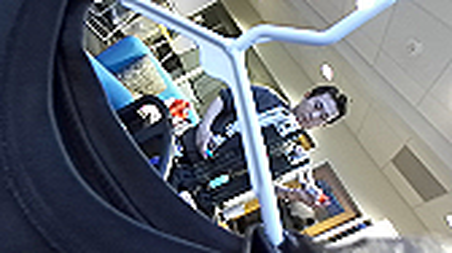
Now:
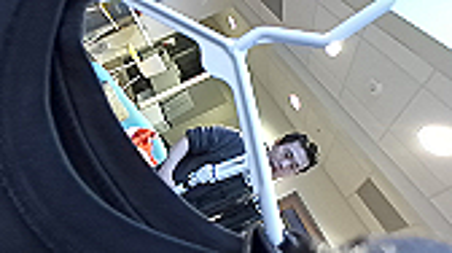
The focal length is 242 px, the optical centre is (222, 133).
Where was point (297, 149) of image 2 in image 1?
[326, 100]
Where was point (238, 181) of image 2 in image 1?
[270, 131]
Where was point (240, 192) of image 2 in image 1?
[273, 141]
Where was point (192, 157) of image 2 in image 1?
[226, 114]
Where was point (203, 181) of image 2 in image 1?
[240, 133]
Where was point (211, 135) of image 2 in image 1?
hidden
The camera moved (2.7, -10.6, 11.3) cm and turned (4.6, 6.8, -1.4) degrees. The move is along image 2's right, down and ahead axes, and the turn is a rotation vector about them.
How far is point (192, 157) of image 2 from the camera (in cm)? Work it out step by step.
Match in image 1: (226, 114)
Lens distortion: small
With the camera's turn undone = (226, 114) rotated by (-4.6, -6.8, 1.4) degrees = (197, 133)
Shift in y = 133 - 157 = -24 px
Pixels from centre = 133 - 133 = 0 px
Depth = (focal length * move down - pixels from centre * move ahead) / shift = (242 * (-10.6) - 0 * 11.3) / (-24) = (-2565.2 - 0) / (-24) = -2565.2 / (-24) = 106.9 cm
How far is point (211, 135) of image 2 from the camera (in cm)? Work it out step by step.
Match in image 1: hidden, so can't triangulate
Depth: about 108.0 cm
